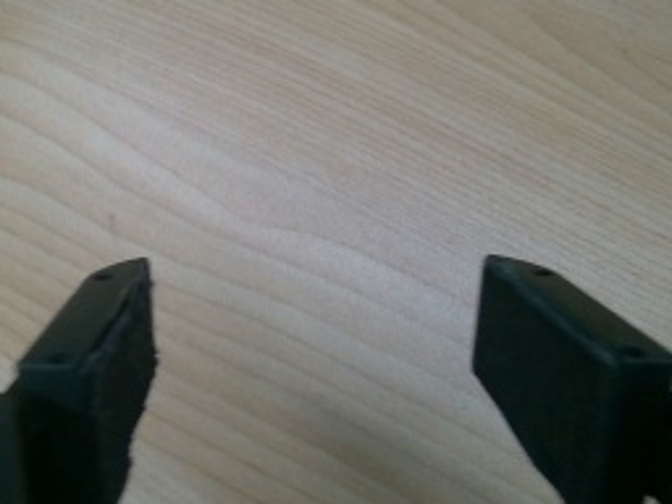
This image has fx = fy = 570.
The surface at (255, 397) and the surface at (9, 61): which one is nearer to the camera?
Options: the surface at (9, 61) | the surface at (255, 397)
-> the surface at (255, 397)
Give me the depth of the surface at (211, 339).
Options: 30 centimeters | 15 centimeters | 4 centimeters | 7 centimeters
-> 15 centimeters
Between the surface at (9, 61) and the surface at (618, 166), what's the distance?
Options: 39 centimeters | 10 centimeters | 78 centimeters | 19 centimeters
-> 19 centimeters
